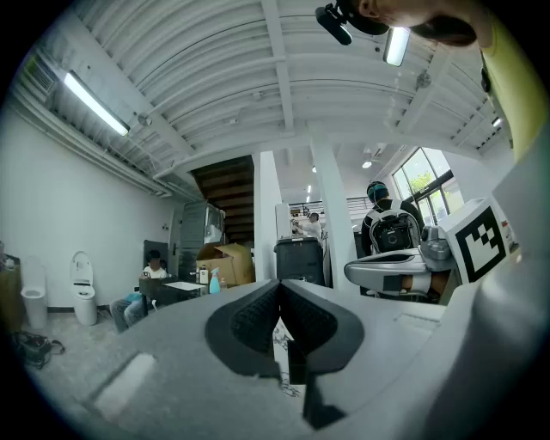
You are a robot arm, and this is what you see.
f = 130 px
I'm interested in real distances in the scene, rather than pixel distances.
How far is point [265, 253] located from point [279, 208]? roughly 4.3 ft
Depth of point [279, 208] from the viewer? The depth is 8.8 ft.
What's the distance between point [370, 113] and point [177, 204]? I'd say 15.3 ft.
What's the straight distance from point [371, 139] over to point [188, 119]? It comes to 8.7 ft.
What depth would a depth sensor at the camera report for point [370, 113]? That's 4.5 ft.
